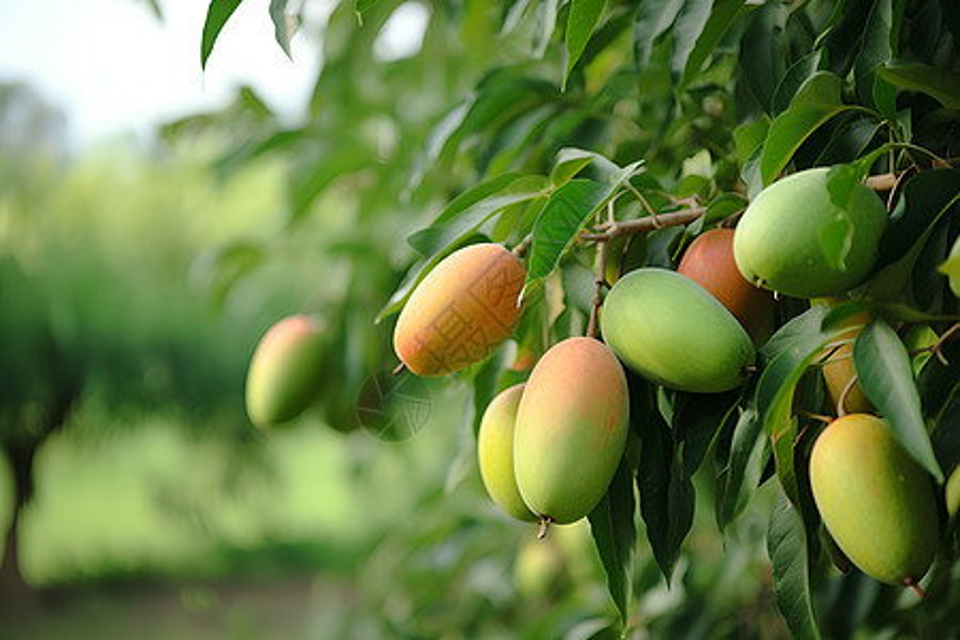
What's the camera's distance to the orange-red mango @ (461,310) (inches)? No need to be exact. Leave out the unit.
37
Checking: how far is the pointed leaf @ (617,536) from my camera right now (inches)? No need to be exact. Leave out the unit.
37
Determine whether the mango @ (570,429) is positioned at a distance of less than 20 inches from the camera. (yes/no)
No.
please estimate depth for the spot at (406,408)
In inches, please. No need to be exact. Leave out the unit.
46
